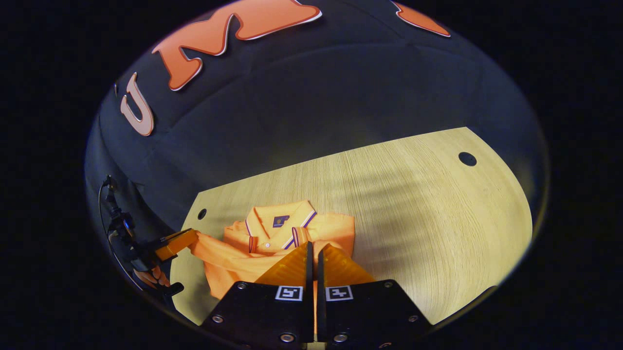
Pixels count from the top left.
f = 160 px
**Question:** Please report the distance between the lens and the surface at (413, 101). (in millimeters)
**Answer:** Looks like 260 mm.

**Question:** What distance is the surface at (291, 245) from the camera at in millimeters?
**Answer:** Roughly 264 mm.

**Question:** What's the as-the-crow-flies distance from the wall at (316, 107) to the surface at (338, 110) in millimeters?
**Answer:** Around 45 mm, point to point.

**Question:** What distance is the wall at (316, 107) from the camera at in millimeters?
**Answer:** 291 mm or so.

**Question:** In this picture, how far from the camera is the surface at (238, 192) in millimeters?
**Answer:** The depth is 453 mm.

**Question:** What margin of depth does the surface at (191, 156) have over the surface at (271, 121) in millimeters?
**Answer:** 79 mm behind.

